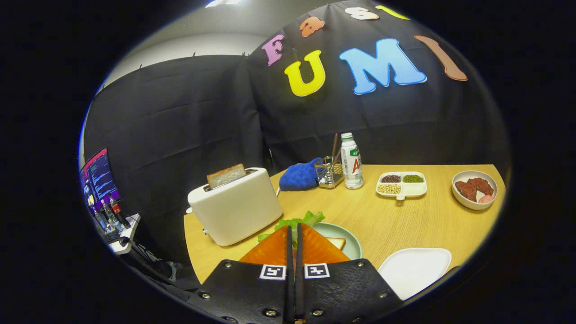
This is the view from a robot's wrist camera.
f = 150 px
Question: In this picture, how far from the camera is the toaster? Answer "skip" if you can't see it.
Answer: 30.7 centimeters

